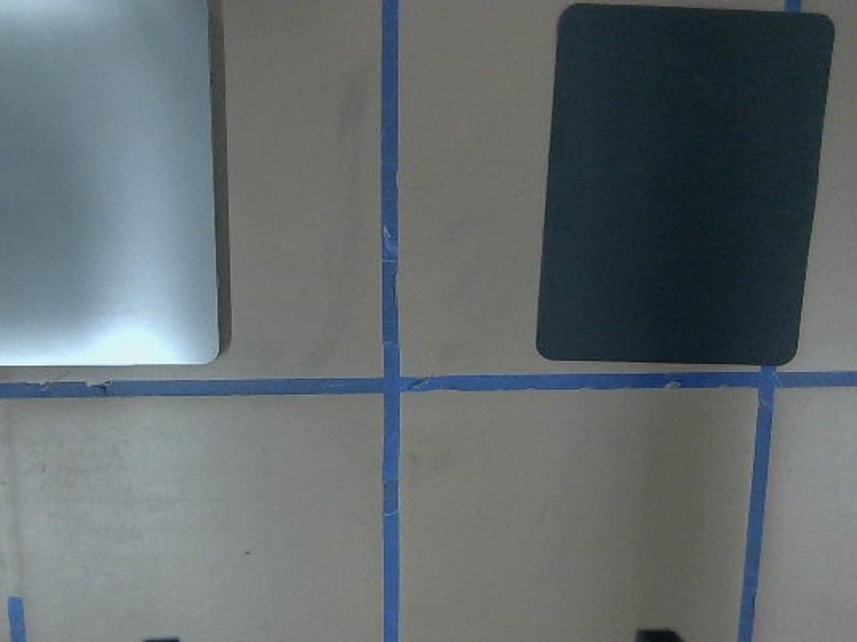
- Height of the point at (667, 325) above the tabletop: 0 cm
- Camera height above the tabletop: 46 cm
